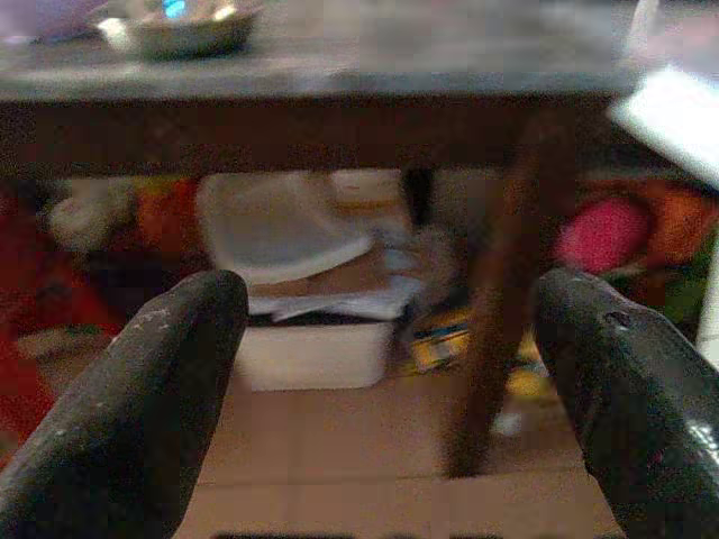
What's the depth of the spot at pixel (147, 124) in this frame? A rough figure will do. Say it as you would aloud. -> Thirty-seven centimetres
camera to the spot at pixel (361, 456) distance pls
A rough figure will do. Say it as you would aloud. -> Eighty-three centimetres
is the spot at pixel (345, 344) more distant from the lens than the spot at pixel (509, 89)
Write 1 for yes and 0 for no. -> 1
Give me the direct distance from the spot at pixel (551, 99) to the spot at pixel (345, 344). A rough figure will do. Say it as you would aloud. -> Fifty-six centimetres
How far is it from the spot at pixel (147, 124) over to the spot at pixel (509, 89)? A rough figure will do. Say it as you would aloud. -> Thirty centimetres
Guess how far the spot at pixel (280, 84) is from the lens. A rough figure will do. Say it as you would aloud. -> Thirty-five centimetres
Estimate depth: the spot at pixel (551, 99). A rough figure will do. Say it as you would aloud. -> Thirty-eight centimetres
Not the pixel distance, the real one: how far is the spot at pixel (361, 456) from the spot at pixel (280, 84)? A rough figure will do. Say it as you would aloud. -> Sixty-eight centimetres
